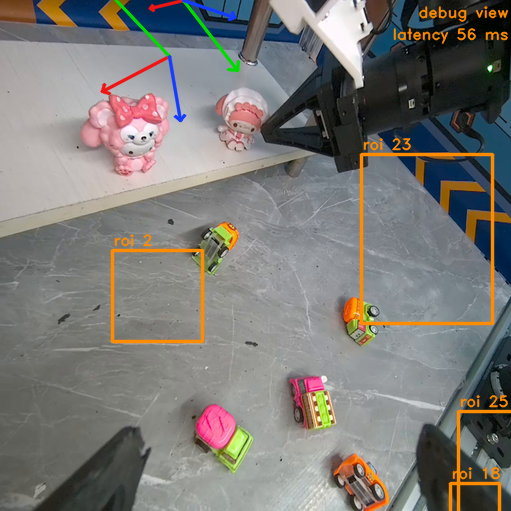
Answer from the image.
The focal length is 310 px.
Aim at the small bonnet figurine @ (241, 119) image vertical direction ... Up.
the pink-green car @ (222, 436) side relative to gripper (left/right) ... Left.
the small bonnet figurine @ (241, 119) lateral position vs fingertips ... Left 3.6 centimeters.
